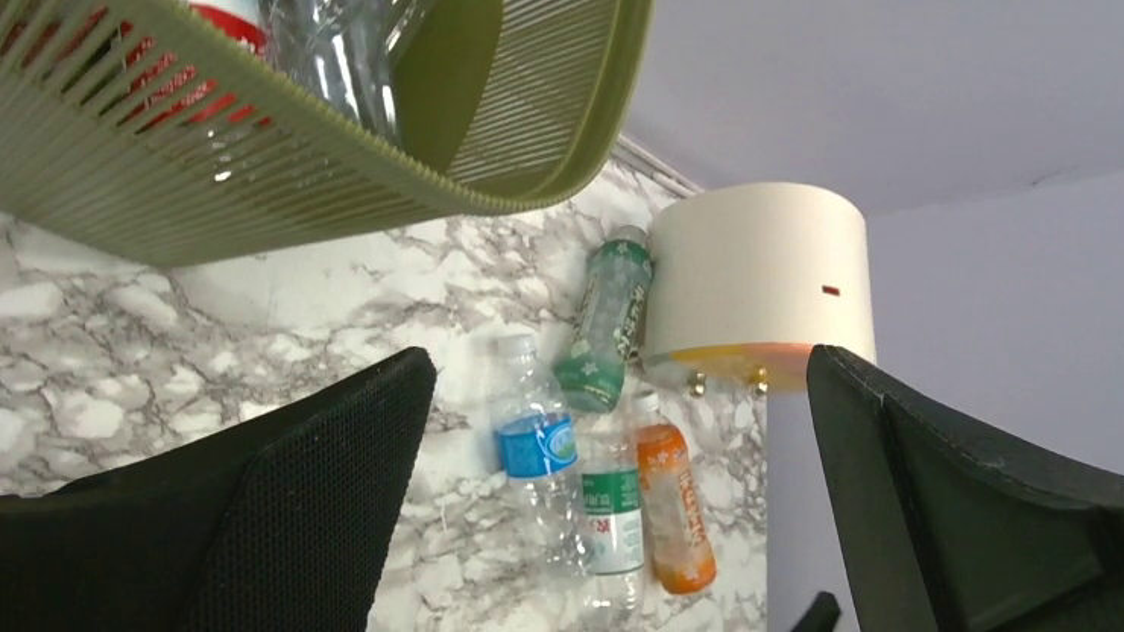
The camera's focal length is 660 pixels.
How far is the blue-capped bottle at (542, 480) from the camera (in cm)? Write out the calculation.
Actual size: about 22.0 cm
Edges: (517, 336), (559, 576)
Apparent size = sqrt((559 - 517)^2 + (576 - 336)^2) = 244 px
Distance = focal length * actual size / apparent size = 660 * 22.0 / 244 = 59.5 cm
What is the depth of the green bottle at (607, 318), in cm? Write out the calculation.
Actual size: about 5.9 cm
Edges: (579, 311), (636, 327)
Apparent size = sqrt((636 - 579)^2 + (327 - 311)^2) = 59 px
Distance = focal length * actual size / apparent size = 660 * 5.9 / 59 = 66.0 cm
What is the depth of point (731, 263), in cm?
63.8
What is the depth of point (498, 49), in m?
0.367
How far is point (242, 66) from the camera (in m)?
0.162
